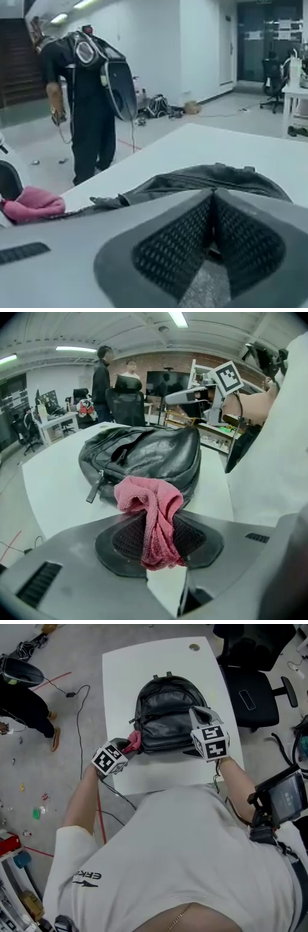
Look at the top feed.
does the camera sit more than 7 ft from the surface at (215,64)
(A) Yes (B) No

(A)

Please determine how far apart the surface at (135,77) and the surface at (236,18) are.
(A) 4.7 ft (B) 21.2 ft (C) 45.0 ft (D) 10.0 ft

(D)

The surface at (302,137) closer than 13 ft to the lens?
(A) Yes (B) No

(A)

